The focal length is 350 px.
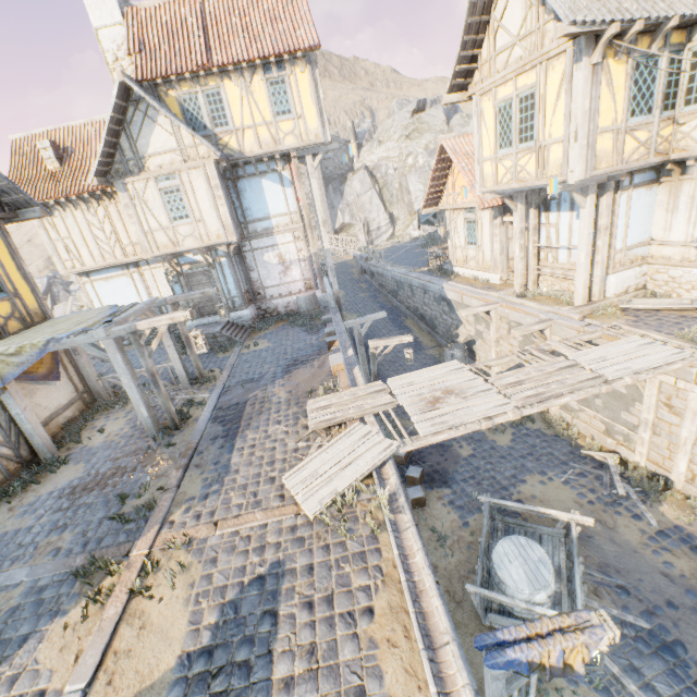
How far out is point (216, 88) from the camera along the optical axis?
13.1 m

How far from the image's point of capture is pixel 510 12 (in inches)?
365

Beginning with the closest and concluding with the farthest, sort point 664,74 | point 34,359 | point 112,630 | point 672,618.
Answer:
point 112,630
point 672,618
point 34,359
point 664,74

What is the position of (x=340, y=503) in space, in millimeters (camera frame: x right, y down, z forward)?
(-135, 2566, 5762)

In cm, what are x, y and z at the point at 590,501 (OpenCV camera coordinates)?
(604, 381, 869)

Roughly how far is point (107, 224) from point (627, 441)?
20.7 m

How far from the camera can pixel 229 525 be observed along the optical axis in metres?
5.91

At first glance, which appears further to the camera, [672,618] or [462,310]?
[462,310]

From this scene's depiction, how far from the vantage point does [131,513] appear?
6.64 meters

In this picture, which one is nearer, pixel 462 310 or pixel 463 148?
pixel 462 310

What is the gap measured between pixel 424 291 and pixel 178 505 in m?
15.3

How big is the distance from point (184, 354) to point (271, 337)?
380 cm

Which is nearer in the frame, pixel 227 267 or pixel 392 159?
pixel 227 267

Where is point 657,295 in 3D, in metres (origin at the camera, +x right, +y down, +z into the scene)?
(9.43, -1.61, 10.65)

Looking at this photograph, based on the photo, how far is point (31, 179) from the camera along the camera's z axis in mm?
14867

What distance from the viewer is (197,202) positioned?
14023 mm

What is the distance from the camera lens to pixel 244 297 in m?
15.9

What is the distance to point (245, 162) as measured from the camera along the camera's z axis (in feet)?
47.9

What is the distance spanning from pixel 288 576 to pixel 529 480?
752cm

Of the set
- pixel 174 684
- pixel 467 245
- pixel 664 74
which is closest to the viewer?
pixel 174 684

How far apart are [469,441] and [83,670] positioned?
10.2 metres

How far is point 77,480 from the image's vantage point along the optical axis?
7930mm

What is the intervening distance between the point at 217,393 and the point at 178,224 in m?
8.03
